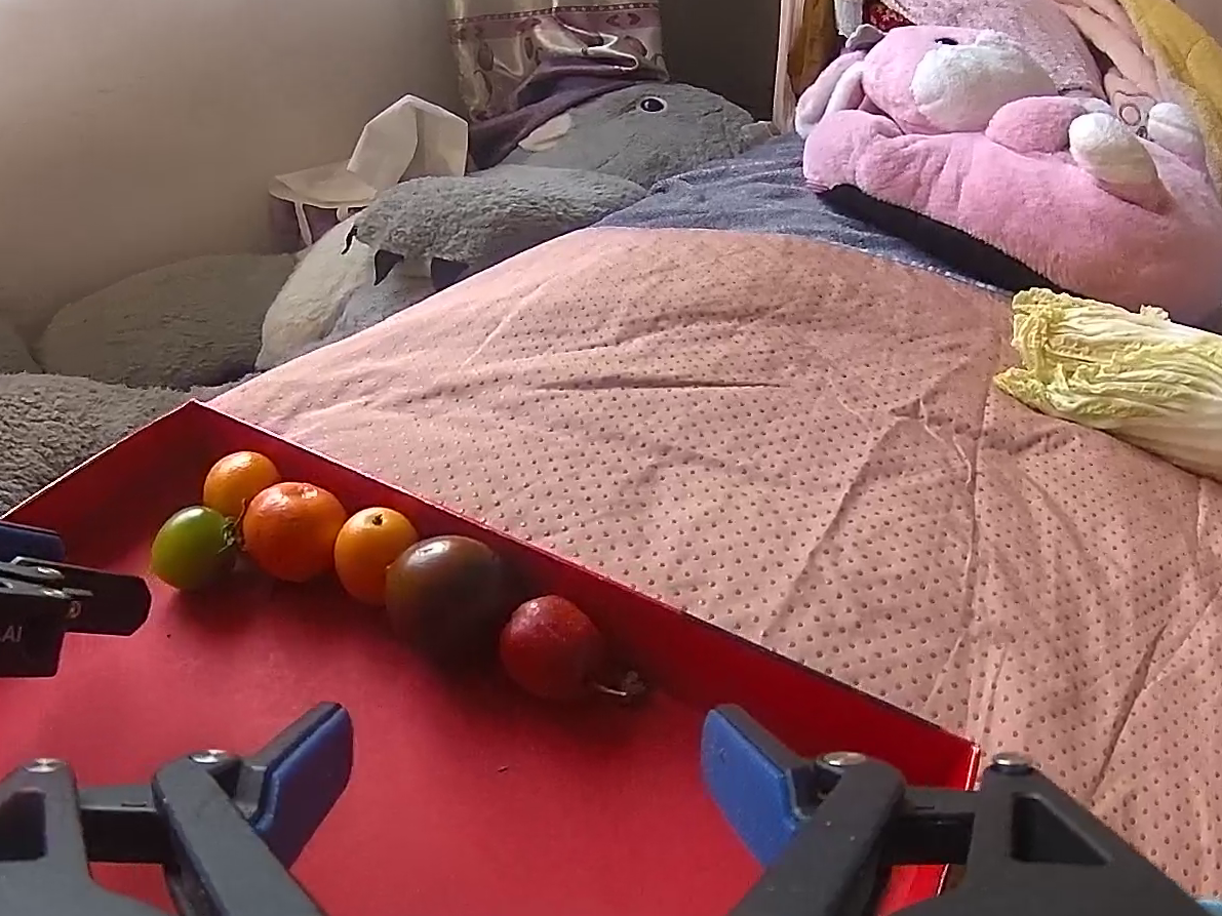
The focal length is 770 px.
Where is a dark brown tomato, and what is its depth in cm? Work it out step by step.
Position in the image: (444, 587)
Edges: (414, 646), (483, 543)
Span in the image = √((483 - 414)² + (646 - 543)²) = 124 px
True span ≈ 3.8 cm
Depth = focal length · true span / span in the image = 770 · 3.8 / 124 = 23.6 cm
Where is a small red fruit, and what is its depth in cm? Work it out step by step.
Position in the image: (552, 646)
Edges: (507, 622), (601, 678)
Span in the image = √((601 - 507)² + (678 - 622)²) = 109 px
True span ≈ 3.2 cm
Depth = focal length · true span / span in the image = 770 · 3.2 / 109 = 22.6 cm
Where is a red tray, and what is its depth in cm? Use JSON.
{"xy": [285, 677], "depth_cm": 24.1}
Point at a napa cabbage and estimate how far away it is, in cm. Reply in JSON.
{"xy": [1163, 400], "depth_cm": 29.0}
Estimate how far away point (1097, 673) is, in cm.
22.4
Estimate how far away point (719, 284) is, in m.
0.424
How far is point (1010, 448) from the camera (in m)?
0.322
